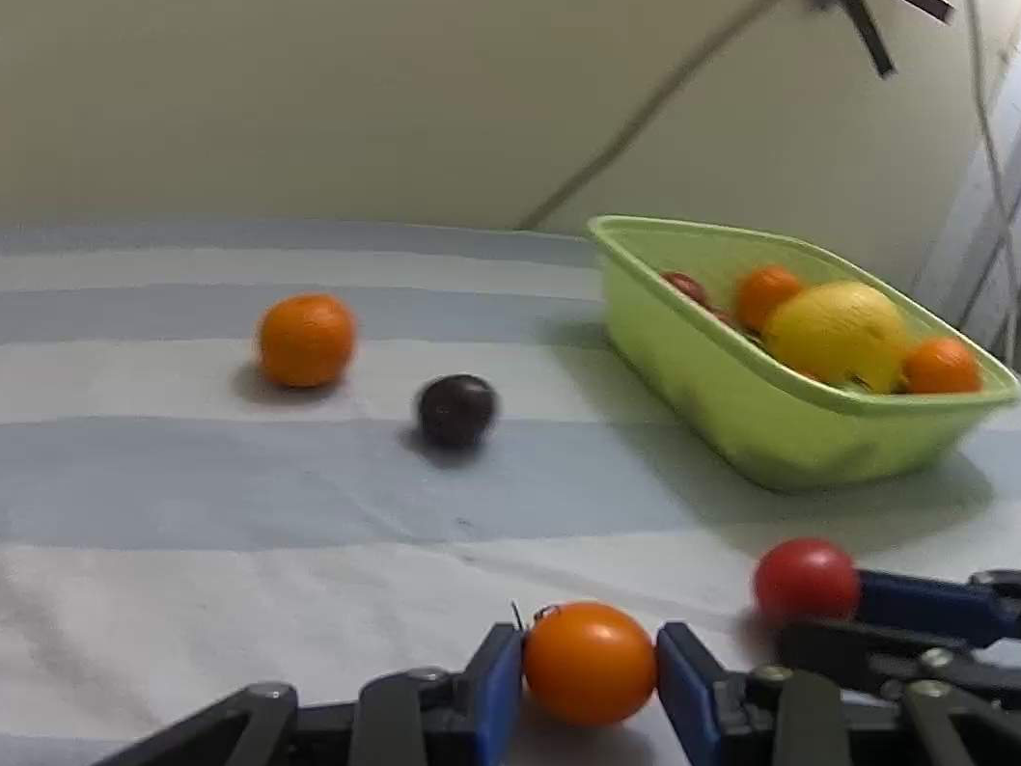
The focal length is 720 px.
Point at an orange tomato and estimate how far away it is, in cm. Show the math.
Pixel: (590, 666)
Opposite edges: (589, 602), (589, 725)
Span in the image = 725 - 602 = 123 px
Actual span ≈ 2.6 cm
Depth = focal length · actual span / span in the image = 720 · 2.6 / 123 = 15.2 cm
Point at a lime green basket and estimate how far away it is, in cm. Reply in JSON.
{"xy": [787, 431], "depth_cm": 24.5}
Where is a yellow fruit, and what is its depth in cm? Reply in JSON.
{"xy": [841, 331], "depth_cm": 28.3}
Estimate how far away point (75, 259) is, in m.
0.293
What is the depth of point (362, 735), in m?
0.083
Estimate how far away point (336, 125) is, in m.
0.387
